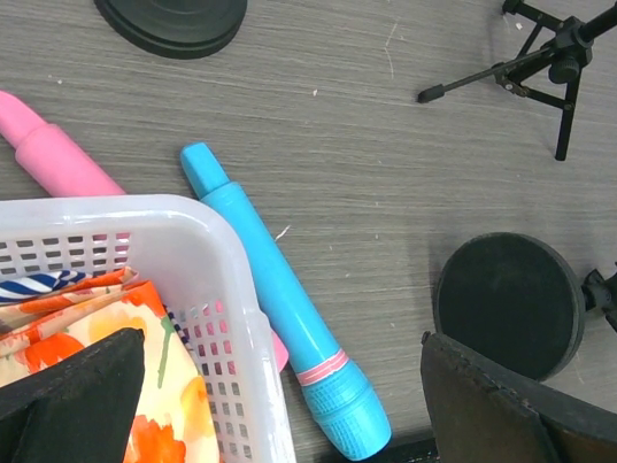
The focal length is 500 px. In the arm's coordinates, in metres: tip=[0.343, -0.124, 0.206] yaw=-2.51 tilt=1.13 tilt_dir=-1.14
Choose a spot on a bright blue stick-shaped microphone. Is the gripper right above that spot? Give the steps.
Bright blue stick-shaped microphone: at (338, 391)
Spot straight below the gripper: (195, 358)
Error right in the picture ≈ 0.099 m
Error up in the picture ≈ -0.017 m
Picture right, in the arm's axes = (cos(yaw), sin(yaw)) = (cos(-2.51), sin(-2.51)) = (-0.807, -0.590)
Picture up, in the arm's axes = (-sin(yaw), cos(yaw)) = (0.590, -0.807)
Move = error right × picture right + error up × picture up = 0.099 × (-0.807, -0.590) + (-0.017) × (0.590, -0.807) = (-0.090, -0.045) m
Goal = tip + move = (0.343, -0.124) + (-0.090, -0.045) = (0.253, -0.169) m
Length of the move = √((-0.090)² + (-0.045)²) = 0.101 m
Lined up (within 0.02 m)? 0.101 ≥ 0.02, so no
